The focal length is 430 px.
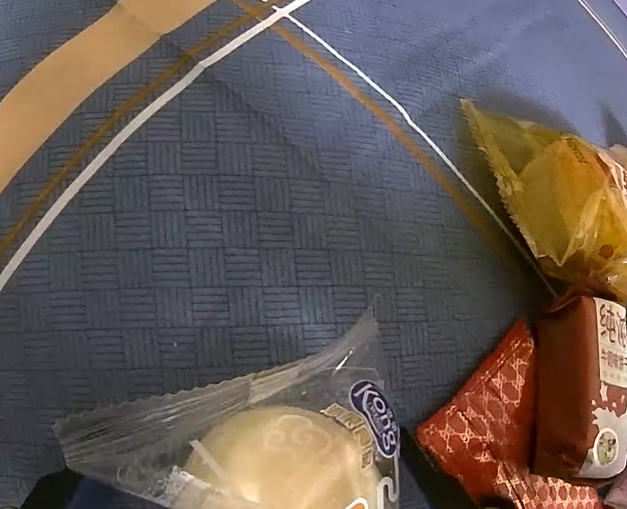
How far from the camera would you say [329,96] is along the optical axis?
0.128 metres

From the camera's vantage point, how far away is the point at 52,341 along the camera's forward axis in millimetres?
91

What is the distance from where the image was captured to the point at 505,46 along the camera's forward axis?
6.50 inches

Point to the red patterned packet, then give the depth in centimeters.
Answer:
(491, 429), 12.2 centimeters

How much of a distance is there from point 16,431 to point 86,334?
3.3 centimetres

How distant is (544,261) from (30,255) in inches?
6.09

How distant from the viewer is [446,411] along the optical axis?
119mm

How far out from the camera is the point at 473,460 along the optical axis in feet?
0.387

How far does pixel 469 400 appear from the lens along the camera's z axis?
0.122 meters

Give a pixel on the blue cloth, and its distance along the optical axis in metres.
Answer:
[121,233], 0.102 metres

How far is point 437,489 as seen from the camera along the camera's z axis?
8.2 cm

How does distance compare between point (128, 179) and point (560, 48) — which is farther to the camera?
point (560, 48)

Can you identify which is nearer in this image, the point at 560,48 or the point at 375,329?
the point at 375,329

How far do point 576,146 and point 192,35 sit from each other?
13.7cm

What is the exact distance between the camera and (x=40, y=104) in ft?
0.333

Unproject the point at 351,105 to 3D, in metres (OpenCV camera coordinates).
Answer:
(0.013, -0.047, 0.130)

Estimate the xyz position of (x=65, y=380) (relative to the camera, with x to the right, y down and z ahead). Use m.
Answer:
(-0.061, 0.030, 0.090)

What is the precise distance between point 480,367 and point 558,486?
6.5cm
